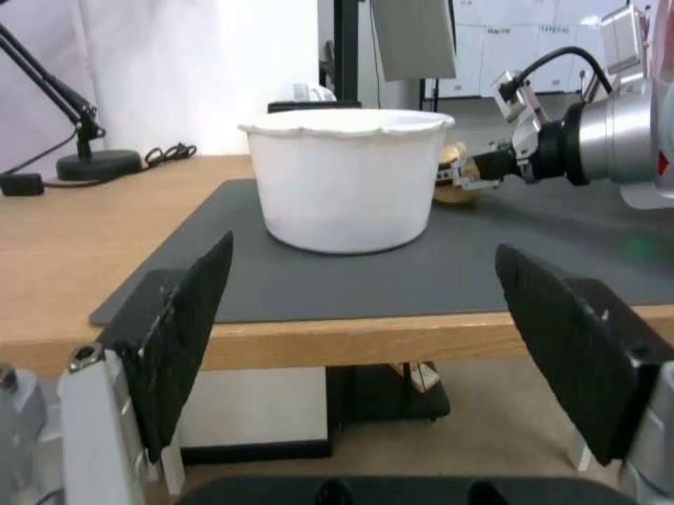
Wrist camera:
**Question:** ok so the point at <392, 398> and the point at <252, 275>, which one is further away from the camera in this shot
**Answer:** The point at <392, 398>.

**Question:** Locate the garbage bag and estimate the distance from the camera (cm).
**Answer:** Not in this picture.

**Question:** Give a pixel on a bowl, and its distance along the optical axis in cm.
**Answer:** <345, 185>, 30.6 cm

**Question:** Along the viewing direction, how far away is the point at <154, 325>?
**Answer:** 8.3 cm.

